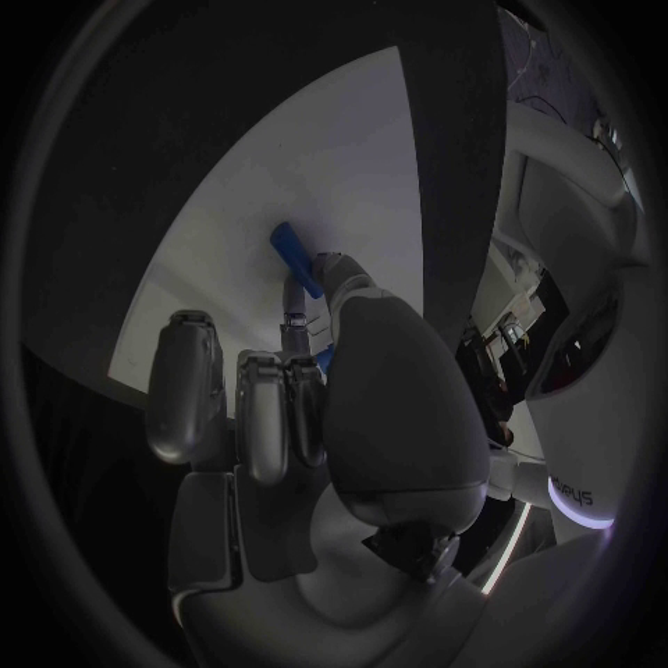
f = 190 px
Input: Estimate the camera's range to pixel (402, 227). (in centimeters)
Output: 12.9
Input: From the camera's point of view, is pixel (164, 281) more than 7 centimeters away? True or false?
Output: True
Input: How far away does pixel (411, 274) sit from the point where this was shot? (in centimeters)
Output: 17.0
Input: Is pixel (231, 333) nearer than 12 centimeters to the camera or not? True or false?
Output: False
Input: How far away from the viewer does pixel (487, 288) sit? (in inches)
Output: 36.6
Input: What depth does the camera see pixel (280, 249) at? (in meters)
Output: 0.108
